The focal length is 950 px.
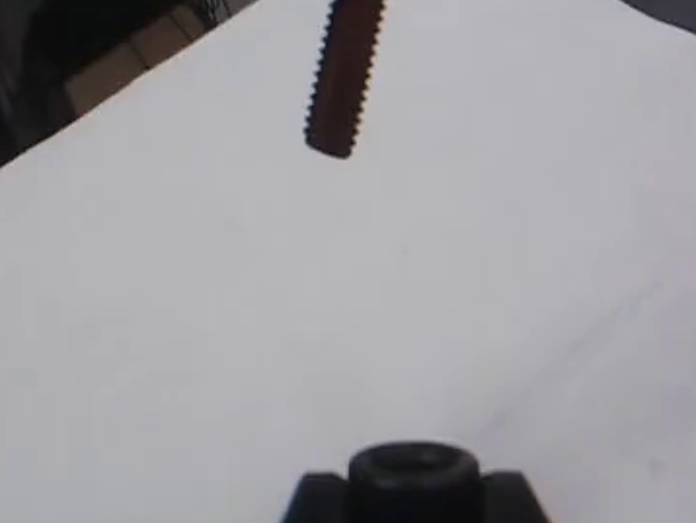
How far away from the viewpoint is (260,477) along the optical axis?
1.262 ft

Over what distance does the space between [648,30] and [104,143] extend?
31.4cm

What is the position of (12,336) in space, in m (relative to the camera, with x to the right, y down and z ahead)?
(-0.158, 0.035, 0.474)

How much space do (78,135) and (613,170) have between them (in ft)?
1.016

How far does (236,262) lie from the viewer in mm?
472

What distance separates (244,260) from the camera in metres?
0.472

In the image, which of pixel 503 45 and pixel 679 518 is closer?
pixel 679 518

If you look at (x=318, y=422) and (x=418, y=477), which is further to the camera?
(x=318, y=422)

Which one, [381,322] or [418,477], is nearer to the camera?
[418,477]

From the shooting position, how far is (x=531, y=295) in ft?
1.359

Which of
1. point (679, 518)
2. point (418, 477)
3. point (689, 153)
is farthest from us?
point (689, 153)

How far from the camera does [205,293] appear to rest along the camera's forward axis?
0.462 meters

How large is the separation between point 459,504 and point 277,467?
0.961 ft

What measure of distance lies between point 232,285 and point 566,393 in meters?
0.168

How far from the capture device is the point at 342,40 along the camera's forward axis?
0.125m

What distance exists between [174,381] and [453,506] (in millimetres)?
341

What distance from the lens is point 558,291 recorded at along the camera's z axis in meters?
0.412

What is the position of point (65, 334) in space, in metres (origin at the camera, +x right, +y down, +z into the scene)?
(-0.132, 0.034, 0.466)

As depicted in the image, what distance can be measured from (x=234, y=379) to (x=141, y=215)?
132 mm

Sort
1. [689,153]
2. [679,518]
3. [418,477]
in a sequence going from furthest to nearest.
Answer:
[689,153], [679,518], [418,477]

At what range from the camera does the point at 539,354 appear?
39.2 centimetres

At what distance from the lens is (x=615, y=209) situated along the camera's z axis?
437 mm

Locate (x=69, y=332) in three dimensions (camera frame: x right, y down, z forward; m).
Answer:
(-0.130, 0.033, 0.467)
